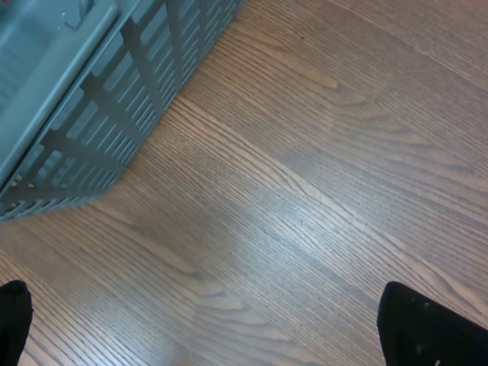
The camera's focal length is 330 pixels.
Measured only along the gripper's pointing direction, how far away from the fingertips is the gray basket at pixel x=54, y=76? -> 3 inches.
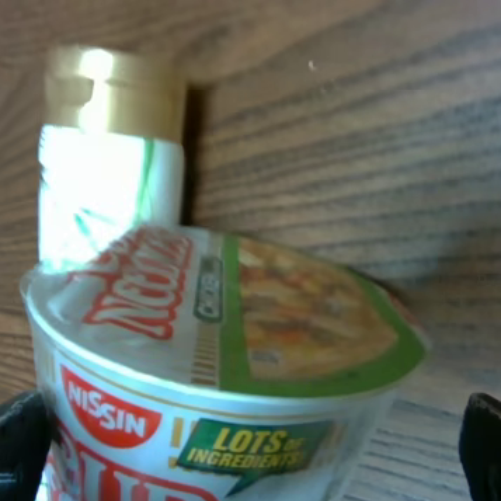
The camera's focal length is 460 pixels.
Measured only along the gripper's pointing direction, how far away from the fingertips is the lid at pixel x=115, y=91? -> 3 inches.
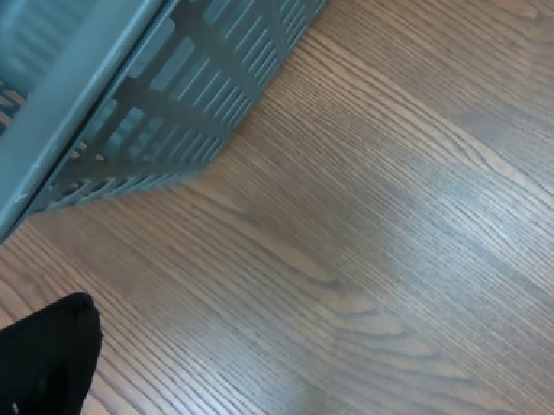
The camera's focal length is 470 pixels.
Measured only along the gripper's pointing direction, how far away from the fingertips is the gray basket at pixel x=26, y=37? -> 13 inches.
